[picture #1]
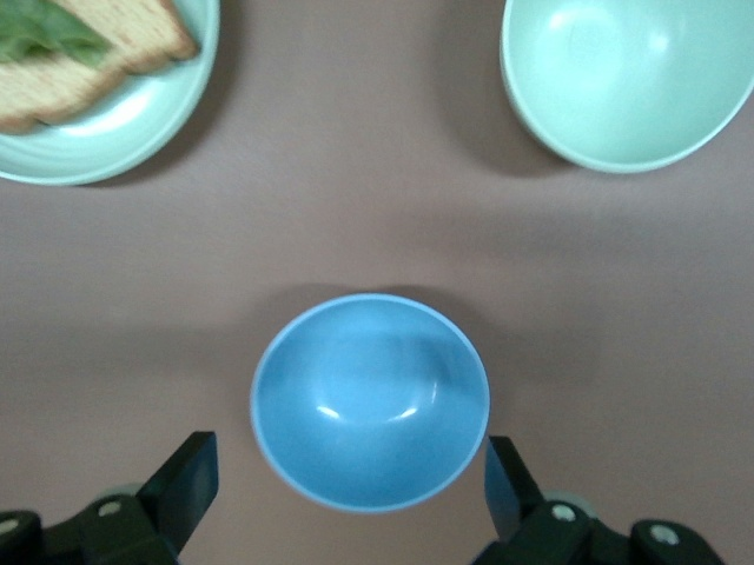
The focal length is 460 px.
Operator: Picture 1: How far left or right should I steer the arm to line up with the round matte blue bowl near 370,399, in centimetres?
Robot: Looks like 0.3cm right.
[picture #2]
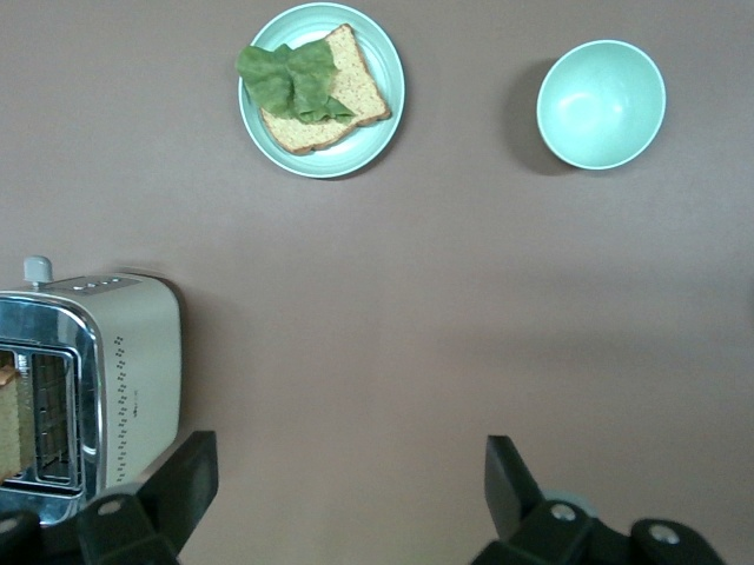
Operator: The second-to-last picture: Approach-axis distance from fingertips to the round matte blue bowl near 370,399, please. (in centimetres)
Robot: It's 14.4cm.
